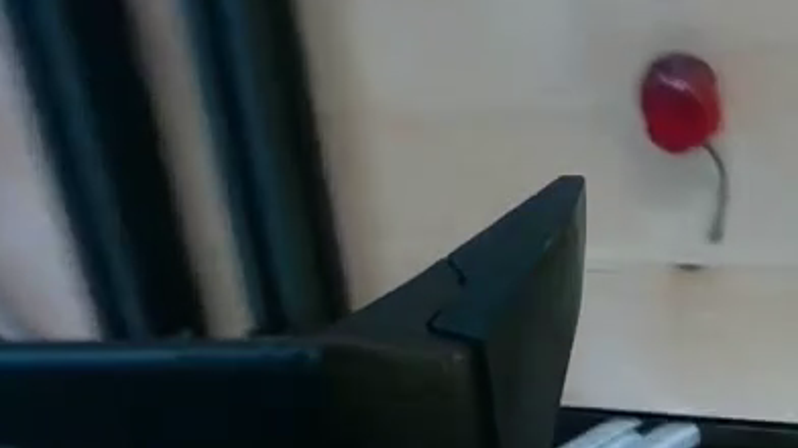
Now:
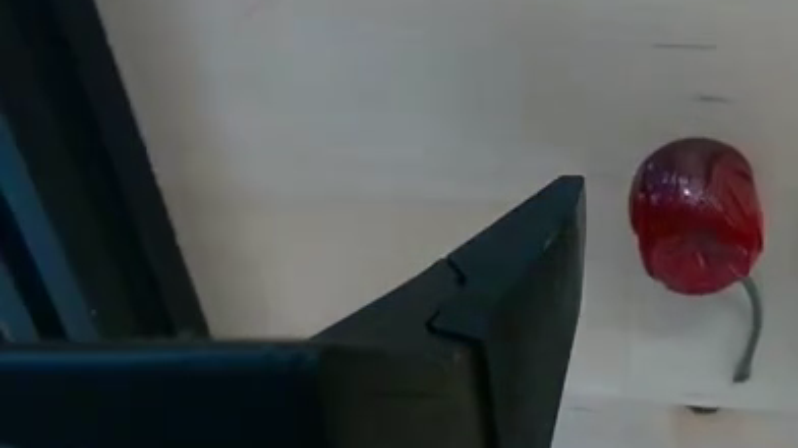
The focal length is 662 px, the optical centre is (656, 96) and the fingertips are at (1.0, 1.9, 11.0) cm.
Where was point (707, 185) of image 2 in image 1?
[686, 87]
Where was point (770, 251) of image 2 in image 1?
[730, 131]
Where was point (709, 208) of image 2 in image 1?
[687, 102]
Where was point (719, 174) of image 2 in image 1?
[694, 79]
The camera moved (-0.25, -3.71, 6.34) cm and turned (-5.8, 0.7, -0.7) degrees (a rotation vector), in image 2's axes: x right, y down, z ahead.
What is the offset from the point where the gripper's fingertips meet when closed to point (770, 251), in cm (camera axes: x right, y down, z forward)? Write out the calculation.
Match in image 1: (730, 131)
Lens distortion: small
Without the rotation = (730, 131) rotated by (5.8, -0.7, 0.7) degrees = (722, 65)
Shift in y = 65 - 251 = -186 px
Pixels from centre = 65 - 96 = -31 px
Depth = (focal length * move down - pixels from centre * move ahead) / shift = (662 * (-3.71) - (-31) * 6.34) / (-186) = (-2456.02 - (-196.54)) / (-186) = -2259.48 / (-186) = 12.1 cm
Right of the camera = (x - centre x) * depth / focal length = (770 - 656) * 12.1 / 662 = 2.1 cm
Down from the camera = (y - centre y) * depth / focal length = (251 - 96) * 12.1 / 662 = 2.8 cm
Offset = (right, down, depth) - fingertips = (2.1, 2.8, 12.1) - (1.0, 1.9, 11.0) = (1.1, 0.9, 1.1) cm
Between the fingers? maybe
